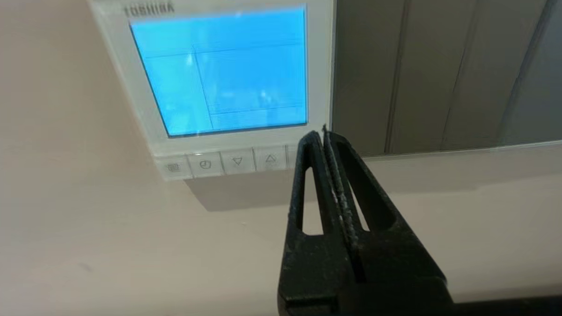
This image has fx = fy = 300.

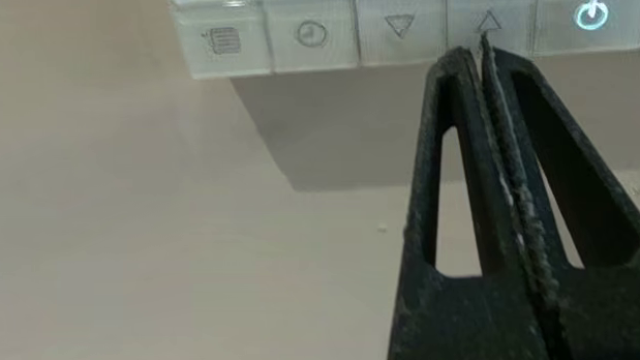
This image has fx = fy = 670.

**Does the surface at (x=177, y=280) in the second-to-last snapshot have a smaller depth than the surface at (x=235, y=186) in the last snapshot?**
no

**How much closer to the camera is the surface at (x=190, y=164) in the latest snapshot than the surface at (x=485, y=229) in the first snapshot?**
0.061 meters

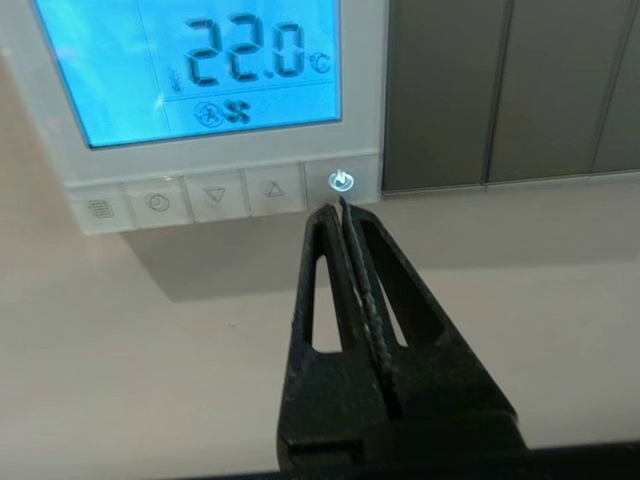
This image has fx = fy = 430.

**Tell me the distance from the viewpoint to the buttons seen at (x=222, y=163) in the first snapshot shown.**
~0.148 meters

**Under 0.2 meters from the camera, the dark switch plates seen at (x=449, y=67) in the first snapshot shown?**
yes

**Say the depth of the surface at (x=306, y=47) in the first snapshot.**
~0.118 meters

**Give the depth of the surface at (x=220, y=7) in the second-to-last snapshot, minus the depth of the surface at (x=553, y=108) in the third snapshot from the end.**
-0.026 meters

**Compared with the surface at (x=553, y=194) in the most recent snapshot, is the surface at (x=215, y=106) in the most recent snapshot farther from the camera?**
no

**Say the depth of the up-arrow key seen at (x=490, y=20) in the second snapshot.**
~0.113 meters

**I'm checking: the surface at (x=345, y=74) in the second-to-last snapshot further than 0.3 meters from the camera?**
no

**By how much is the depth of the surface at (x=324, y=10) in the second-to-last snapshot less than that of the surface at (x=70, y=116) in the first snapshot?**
0.034 meters

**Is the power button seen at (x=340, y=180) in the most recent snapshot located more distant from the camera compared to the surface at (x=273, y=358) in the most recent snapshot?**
no

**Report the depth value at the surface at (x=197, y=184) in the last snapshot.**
~0.111 meters

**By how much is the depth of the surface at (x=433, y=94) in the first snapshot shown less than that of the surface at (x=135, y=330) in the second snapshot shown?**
0.064 meters

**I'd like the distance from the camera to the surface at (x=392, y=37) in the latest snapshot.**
~0.101 meters

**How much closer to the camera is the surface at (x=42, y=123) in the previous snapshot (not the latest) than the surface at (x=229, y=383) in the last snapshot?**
0.027 meters

